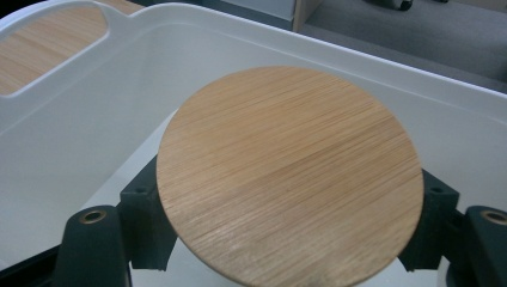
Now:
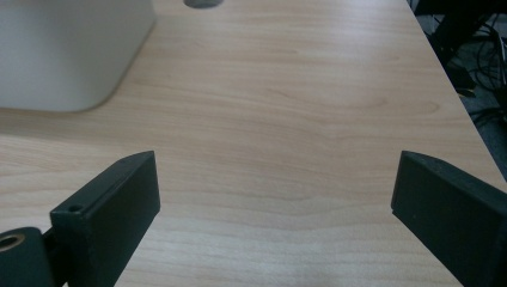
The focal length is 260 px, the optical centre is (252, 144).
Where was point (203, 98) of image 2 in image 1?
out of view
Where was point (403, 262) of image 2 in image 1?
out of view
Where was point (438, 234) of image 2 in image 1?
on the gripper
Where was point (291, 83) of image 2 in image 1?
out of view
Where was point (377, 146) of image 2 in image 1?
out of view
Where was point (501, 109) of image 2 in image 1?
out of view
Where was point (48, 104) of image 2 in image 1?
out of view
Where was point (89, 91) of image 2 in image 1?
out of view
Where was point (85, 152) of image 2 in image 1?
out of view
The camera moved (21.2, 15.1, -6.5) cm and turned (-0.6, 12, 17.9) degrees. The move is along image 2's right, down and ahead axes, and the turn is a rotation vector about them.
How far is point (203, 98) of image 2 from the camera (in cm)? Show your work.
Same point in image 1: out of view, so can't triangulate
Estimated depth ≈ 21.4 cm
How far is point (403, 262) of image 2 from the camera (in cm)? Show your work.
Same point in image 1: out of view, so can't triangulate
Estimated depth ≈ 14.2 cm
